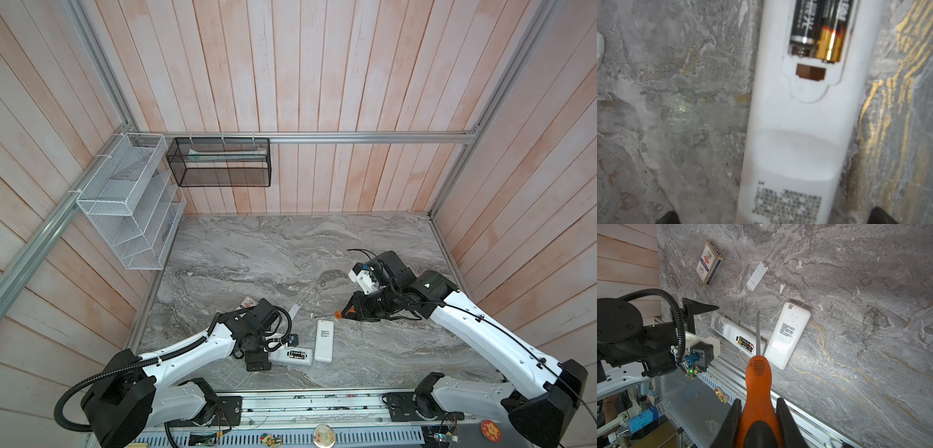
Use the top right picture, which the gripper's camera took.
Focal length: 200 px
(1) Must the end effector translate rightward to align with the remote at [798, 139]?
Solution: Yes.
